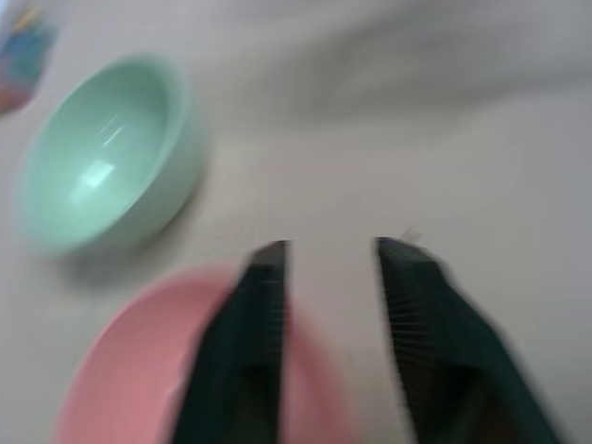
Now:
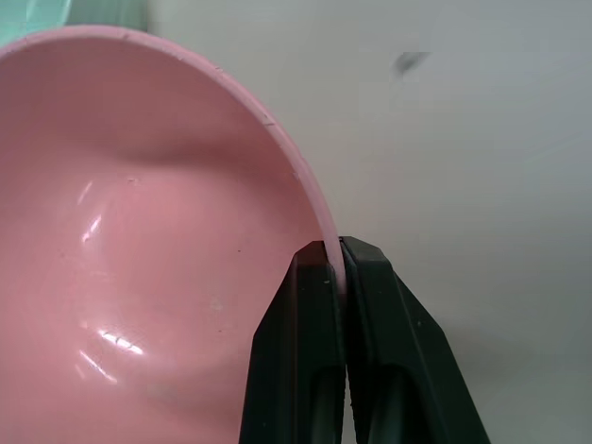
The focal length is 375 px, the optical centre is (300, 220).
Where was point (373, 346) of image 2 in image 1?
on the gripper
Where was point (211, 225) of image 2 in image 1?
hidden
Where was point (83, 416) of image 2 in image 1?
out of view
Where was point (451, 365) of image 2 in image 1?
on the gripper
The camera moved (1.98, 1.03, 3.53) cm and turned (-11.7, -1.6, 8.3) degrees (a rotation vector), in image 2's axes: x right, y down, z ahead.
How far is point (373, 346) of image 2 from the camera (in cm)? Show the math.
Match in image 1: it moves with the camera, so can't triangulate
Estimated depth ≈ 6.1 cm
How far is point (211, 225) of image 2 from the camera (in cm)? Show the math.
Match in image 1: hidden, so can't triangulate
Estimated depth ≈ 12.6 cm
